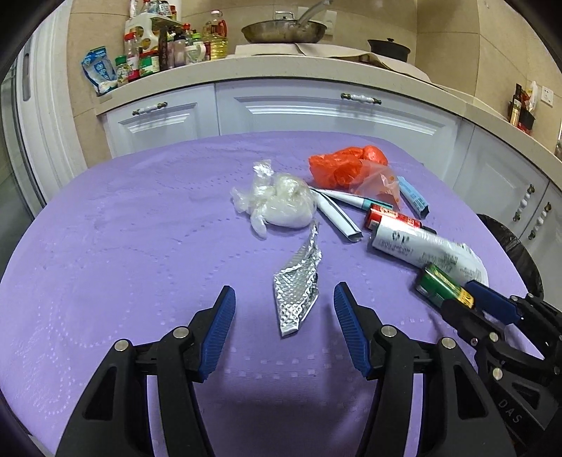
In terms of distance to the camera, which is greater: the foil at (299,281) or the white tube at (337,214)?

The white tube

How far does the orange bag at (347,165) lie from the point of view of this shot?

206 mm

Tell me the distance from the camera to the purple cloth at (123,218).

198 mm

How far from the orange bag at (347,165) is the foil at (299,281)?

135 mm

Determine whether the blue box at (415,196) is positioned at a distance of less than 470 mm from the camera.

Yes

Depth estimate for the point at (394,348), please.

63 mm

